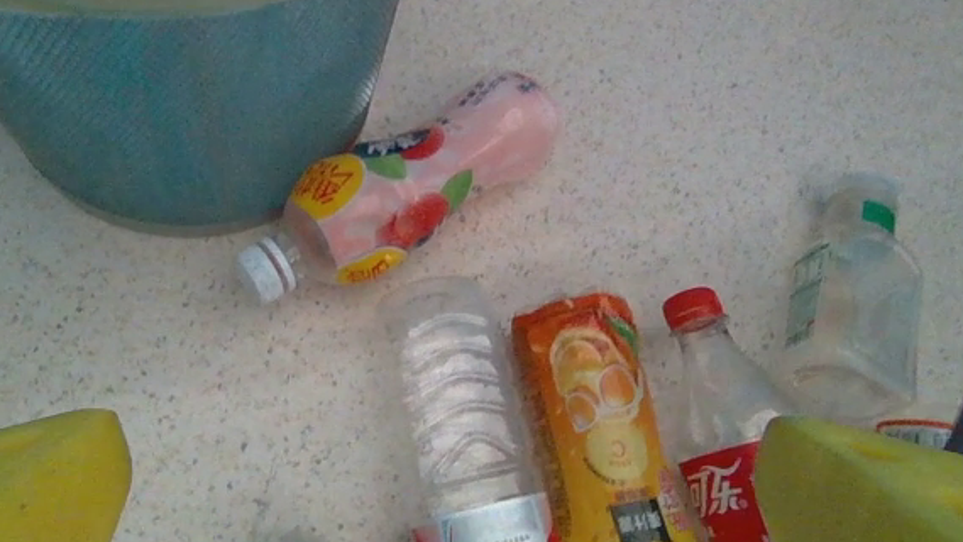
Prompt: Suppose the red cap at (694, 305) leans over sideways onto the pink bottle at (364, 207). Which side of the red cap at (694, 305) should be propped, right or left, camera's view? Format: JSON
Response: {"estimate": "left"}

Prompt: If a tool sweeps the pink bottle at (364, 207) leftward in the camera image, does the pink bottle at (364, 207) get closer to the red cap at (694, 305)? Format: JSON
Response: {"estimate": "no"}

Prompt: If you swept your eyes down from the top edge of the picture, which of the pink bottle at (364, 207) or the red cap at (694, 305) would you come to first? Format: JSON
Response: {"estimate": "the pink bottle"}

